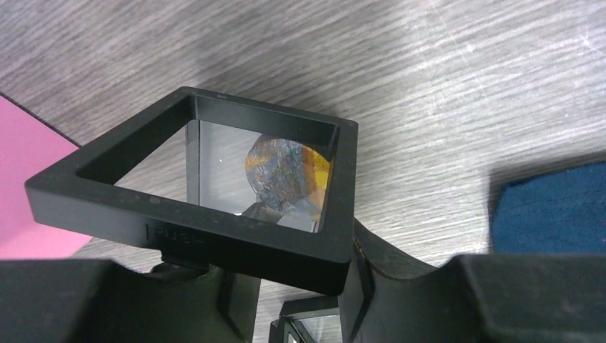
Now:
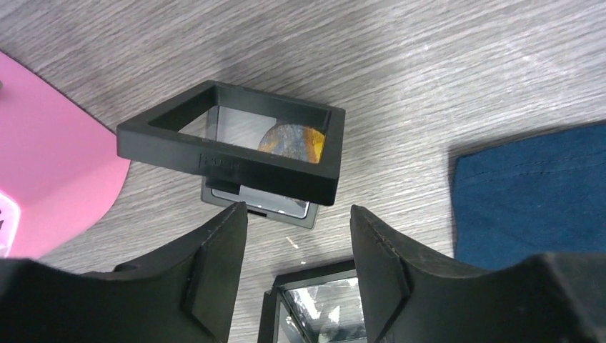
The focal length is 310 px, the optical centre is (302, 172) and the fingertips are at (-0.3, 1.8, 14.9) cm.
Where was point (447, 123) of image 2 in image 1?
[492, 142]
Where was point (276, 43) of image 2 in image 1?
[273, 46]
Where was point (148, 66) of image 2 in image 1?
[119, 76]
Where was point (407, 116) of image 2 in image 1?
[440, 134]
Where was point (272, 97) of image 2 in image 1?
[263, 108]
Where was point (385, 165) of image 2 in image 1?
[410, 190]
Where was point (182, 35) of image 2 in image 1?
[156, 38]
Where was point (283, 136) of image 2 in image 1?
[277, 153]
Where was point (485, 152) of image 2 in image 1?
[540, 180]
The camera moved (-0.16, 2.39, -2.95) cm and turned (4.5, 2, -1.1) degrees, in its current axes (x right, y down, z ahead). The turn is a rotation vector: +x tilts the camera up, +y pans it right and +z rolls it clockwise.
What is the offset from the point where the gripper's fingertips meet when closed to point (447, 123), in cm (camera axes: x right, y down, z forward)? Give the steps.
Match in image 1: (492, 142)
Lens distortion: small
With the camera's turn undone = (492, 142) rotated by (-4.5, -2, 1.1) degrees = (477, 170)
Shift in y = 170 - 123 = 47 px
Pixels from centre = 170 - 172 = -2 px
Depth = (focal length * move down - pixels from centre * move ahead) / shift = (310 * 2.39 - (-2) * (-2.95)) / 47 = (740.9 - 5.9) / 47 = 735 / 47 = 15.6 cm
Right of the camera = (x - centre x) * depth / focal length = (447 - 302) * 15.6 / 310 = 7.3 cm
Down from the camera = (y - centre y) * depth / focal length = (123 - 172) * 15.6 / 310 = -2.5 cm
Offset = (right, down, depth) - fingertips = (7.3, -2.5, 15.6) - (-0.3, 1.8, 14.9) = (7.6, -4.3, 0.7) cm
Would closing now pinch that exact spot? no
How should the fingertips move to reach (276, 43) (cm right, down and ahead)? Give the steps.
Match in image 1: (273, 46)
Lens distortion: small
With the camera's turn undone = (273, 46) rotated by (-4.5, -2, 1.1) degrees = (265, 73)
Shift in y = 73 - 43 = 30 px
Pixels from centre = 73 - 172 = -99 px
Depth = (focal length * move down - pixels from centre * move ahead) / shift = (310 * 2.39 - (-99) * (-2.95)) / 30 = (740.9 - 292.05) / 30 = 448.85 / 30 = 15.0 cm
Right of the camera = (x - centre x) * depth / focal length = (276 - 302) * 15.0 / 310 = -1.3 cm
Down from the camera = (y - centre y) * depth / focal length = (43 - 172) * 15.0 / 310 = -6.2 cm
Offset = (right, down, depth) - fingertips = (-1.3, -6.2, 15.0) - (-0.3, 1.8, 14.9) = (-1.0, -8.0, 0.1) cm
Would closing now pinch that exact spot? no
